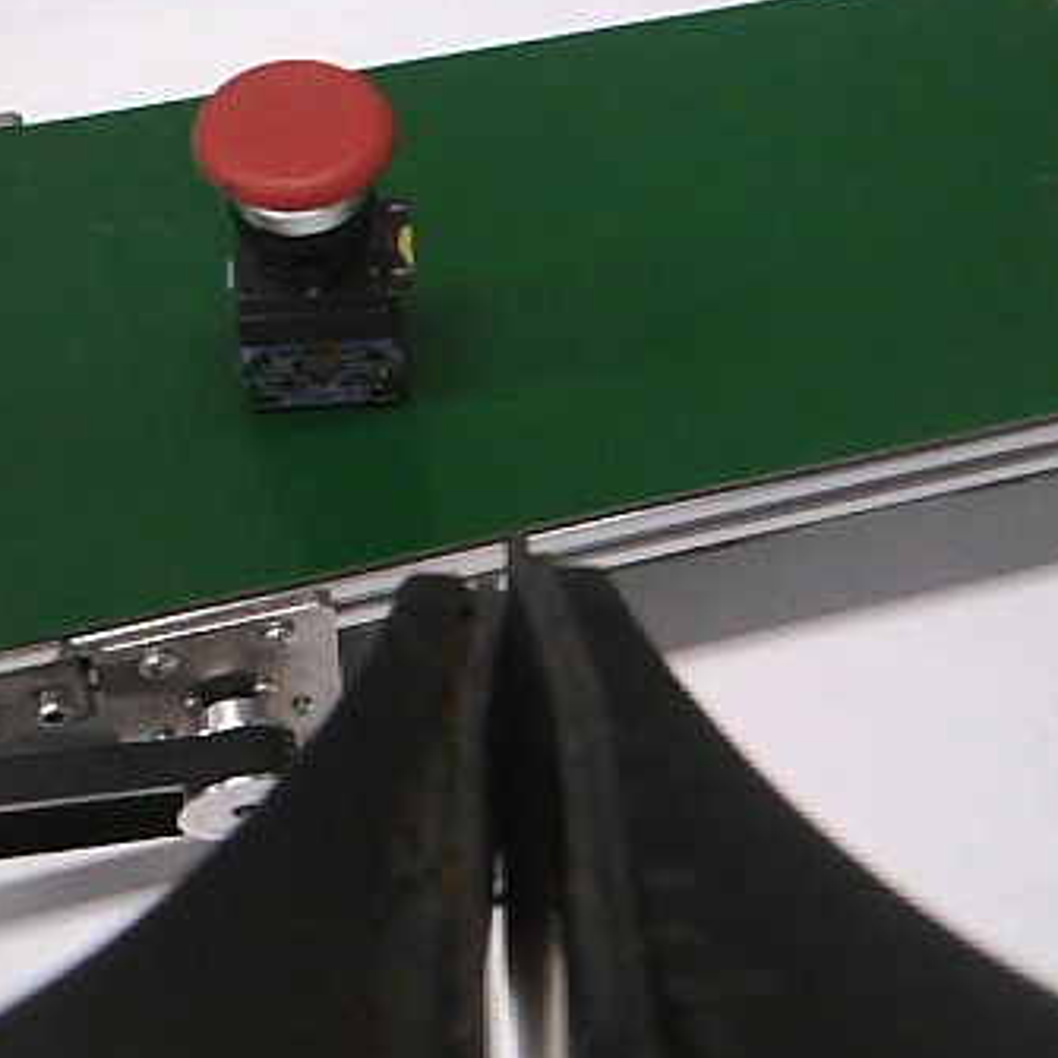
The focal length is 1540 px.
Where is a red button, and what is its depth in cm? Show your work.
Position in the image: (298, 134)
Opposite edges: (194, 135), (396, 135)
Apparent span = 396 − 194 = 202 px
Physical span ≈ 3.7 cm
Distance from the camera = focal length × physical span ÷ apparent span = 1540 × 3.7 ÷ 202 = 28.2 cm
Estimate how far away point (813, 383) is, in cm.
34.6
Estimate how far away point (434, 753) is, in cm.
8.9
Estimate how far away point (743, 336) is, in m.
0.355
